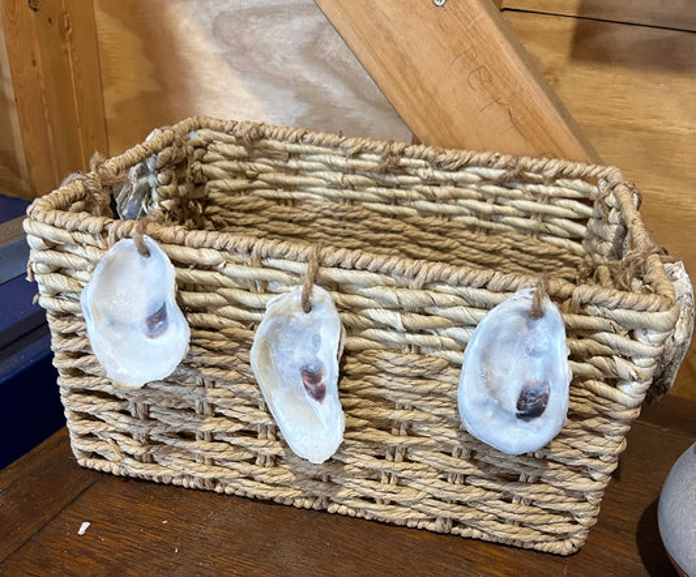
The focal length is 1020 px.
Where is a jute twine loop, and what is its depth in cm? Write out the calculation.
Position in the image: (310, 280)
Edges: (304, 311), (316, 244)
Size in pixels = sqrt((316 - 304)^2 + (311 - 244)^2) = 68 px
Physical size ≈ 3.3 cm
Depth = focal length * physical size / size in pixels = 1020 * 3.3 / 68 = 49.5 cm
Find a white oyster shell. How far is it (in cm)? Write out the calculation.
Position in the image: (302, 371)
Edges: (291, 291), (314, 462)
Size in pixels = sqrt((314 - 291)^2 + (462 - 291)^2) = 173 px
Physical size ≈ 8.8 cm
Depth = focal length * physical size / size in pixels = 1020 * 8.8 / 173 = 51.9 cm
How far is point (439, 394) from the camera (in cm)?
53.2
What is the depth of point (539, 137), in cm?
70.0
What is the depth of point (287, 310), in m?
0.513
